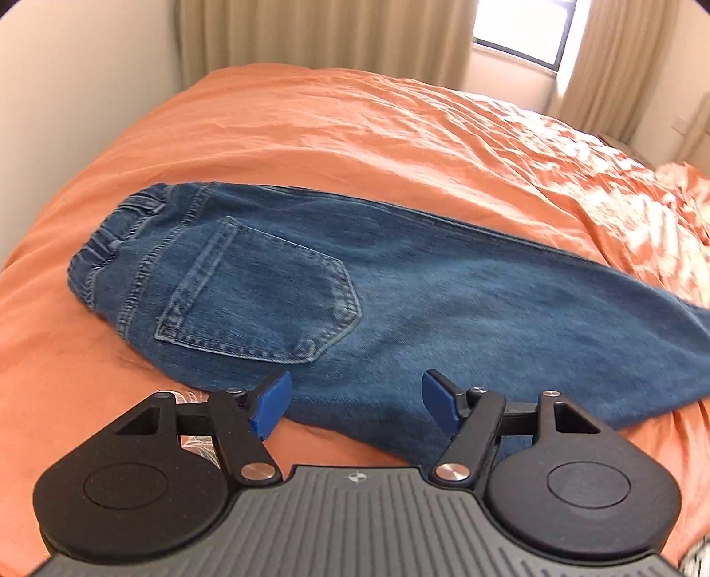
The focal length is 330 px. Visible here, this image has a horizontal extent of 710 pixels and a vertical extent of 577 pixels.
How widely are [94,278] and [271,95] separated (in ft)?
1.880

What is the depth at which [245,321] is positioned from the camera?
0.748ft

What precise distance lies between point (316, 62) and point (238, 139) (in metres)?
1.123

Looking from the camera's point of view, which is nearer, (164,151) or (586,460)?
(586,460)

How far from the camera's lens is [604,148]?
30.59 inches

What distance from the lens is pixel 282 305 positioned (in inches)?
9.40

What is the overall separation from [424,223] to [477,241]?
0.223 ft

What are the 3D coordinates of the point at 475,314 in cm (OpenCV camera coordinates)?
(10.1, 1.7, 28.2)

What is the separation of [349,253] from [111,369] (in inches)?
9.22

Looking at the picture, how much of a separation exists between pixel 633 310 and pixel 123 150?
810mm

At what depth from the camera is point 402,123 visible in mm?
557

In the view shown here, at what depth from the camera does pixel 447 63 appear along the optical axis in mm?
1202

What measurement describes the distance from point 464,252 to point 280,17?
4.782ft

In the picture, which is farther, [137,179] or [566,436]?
[137,179]

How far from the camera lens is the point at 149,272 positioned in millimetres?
222

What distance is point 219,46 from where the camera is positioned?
3.653 feet

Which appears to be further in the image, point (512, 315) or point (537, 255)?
point (537, 255)

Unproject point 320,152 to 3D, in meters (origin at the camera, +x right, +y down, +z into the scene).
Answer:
(-0.056, -0.189, 0.405)

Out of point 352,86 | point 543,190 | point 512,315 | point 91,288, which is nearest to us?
point 91,288

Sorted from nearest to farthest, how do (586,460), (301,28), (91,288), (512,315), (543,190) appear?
(586,460)
(91,288)
(512,315)
(543,190)
(301,28)

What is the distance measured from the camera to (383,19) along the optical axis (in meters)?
1.059

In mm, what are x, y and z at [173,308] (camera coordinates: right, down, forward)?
(-145, 10, 221)

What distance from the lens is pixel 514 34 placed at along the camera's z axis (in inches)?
48.14
